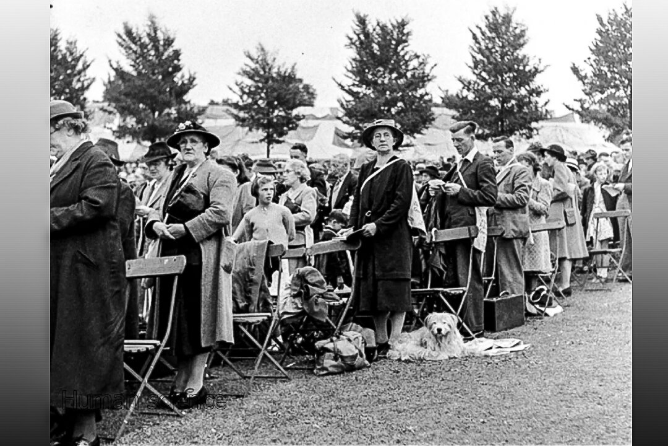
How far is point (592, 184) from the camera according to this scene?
11.1 meters

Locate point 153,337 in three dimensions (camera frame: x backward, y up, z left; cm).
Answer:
(-503, -72, 113)

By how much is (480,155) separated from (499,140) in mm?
1203

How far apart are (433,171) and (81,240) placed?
568cm

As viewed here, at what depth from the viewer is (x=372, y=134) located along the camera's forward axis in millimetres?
6766

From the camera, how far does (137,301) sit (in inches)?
223

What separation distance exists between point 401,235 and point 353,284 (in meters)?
0.59

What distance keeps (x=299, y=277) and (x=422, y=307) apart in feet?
5.06

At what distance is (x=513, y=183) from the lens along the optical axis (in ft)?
27.1

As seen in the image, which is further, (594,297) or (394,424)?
(594,297)

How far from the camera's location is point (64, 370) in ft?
13.2

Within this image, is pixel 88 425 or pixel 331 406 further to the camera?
pixel 331 406

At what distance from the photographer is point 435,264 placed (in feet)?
24.4

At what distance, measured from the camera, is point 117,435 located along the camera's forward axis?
4422 mm

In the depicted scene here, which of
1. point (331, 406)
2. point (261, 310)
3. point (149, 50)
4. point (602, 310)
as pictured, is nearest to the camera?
point (331, 406)

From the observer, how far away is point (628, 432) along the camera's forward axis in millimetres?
4598

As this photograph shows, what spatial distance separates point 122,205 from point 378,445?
2370mm

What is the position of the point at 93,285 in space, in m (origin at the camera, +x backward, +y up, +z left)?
(-4.12, -0.32, 1.23)

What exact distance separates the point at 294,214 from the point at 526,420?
353 cm

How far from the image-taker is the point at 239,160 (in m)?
8.62

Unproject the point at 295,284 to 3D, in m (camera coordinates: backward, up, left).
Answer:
(-6.36, -0.48, 0.31)

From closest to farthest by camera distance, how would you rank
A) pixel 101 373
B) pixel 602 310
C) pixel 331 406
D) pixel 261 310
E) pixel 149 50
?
pixel 101 373
pixel 331 406
pixel 261 310
pixel 602 310
pixel 149 50

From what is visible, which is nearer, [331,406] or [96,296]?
[96,296]
